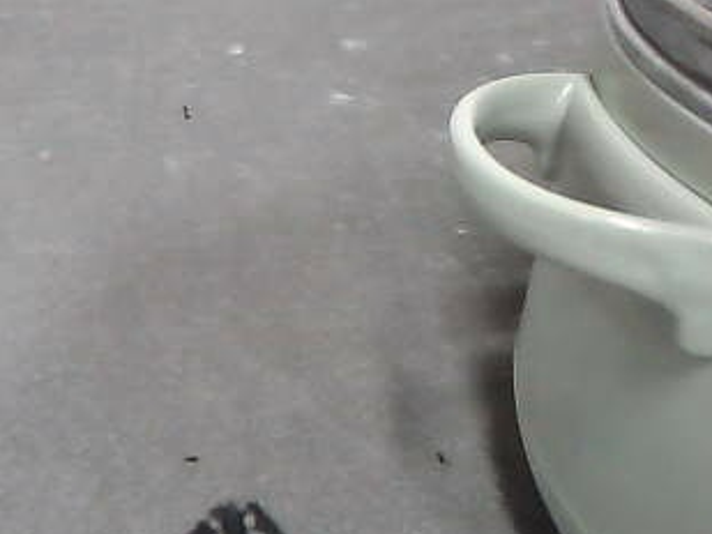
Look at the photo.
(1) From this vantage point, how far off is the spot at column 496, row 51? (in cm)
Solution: Estimated at 58.0 centimetres.
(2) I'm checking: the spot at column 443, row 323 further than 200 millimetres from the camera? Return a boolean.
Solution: True
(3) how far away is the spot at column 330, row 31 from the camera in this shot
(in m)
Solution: Its depth is about 0.597 metres.
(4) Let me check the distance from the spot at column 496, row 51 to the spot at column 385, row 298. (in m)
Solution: 0.250 metres
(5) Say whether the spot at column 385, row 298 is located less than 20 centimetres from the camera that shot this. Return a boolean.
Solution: False
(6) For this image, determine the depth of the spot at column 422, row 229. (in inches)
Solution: Somewhere near 16.4 inches.
